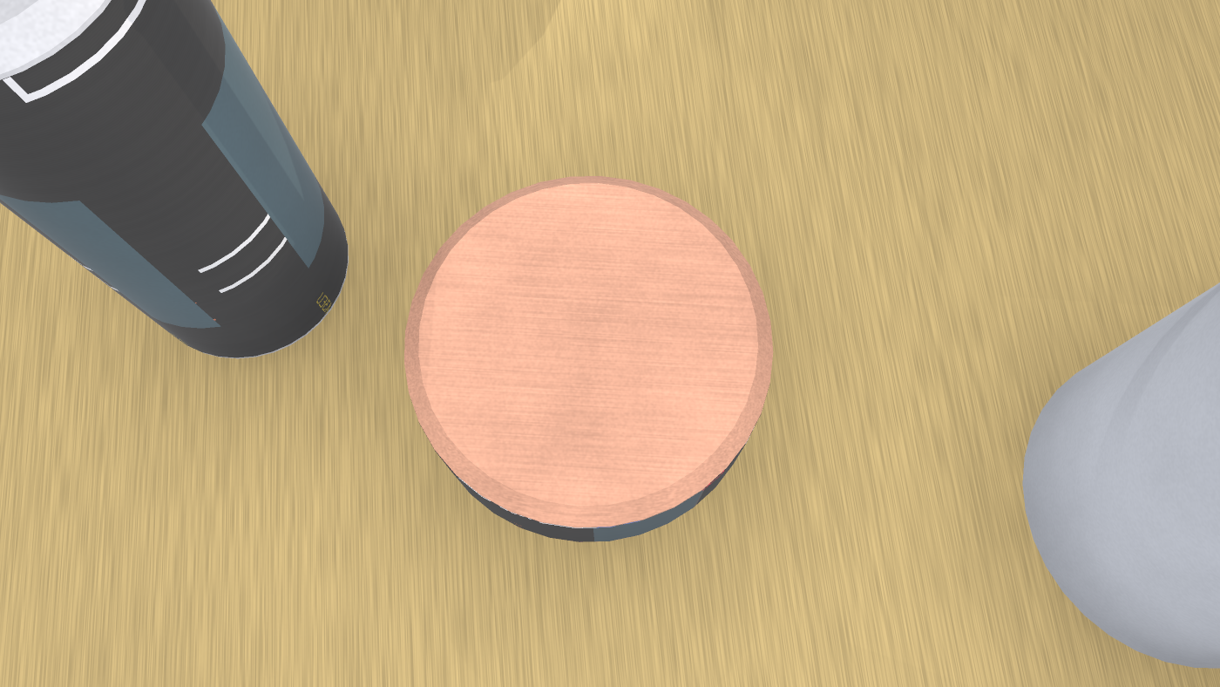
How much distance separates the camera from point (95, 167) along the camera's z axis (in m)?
0.165

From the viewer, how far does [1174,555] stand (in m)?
0.194

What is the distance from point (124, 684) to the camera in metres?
0.238

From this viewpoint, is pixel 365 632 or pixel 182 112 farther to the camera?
pixel 365 632

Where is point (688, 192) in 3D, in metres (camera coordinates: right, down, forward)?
(0.022, -0.042, 0.278)

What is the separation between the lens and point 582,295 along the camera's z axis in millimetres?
231

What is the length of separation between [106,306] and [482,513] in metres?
0.116

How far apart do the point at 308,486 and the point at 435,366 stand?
5.5cm

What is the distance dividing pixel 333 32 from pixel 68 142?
149mm

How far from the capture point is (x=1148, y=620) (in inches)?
8.63

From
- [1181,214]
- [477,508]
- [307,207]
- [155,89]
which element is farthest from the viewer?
[1181,214]

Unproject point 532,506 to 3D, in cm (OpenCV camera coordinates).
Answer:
(-1.7, 3.5, 21.8)

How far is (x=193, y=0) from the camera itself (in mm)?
168

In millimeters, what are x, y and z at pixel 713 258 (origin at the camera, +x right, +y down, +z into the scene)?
(24, -20, 234)

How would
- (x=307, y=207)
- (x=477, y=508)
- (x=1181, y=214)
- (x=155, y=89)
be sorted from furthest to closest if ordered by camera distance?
1. (x=1181, y=214)
2. (x=477, y=508)
3. (x=307, y=207)
4. (x=155, y=89)

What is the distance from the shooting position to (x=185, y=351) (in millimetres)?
263

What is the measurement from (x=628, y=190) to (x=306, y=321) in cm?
8.8

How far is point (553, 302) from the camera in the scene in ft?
0.756

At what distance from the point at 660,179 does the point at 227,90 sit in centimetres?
12.8

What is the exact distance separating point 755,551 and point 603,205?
92 mm

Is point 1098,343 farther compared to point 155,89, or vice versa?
point 1098,343

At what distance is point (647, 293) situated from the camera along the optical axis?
0.759ft
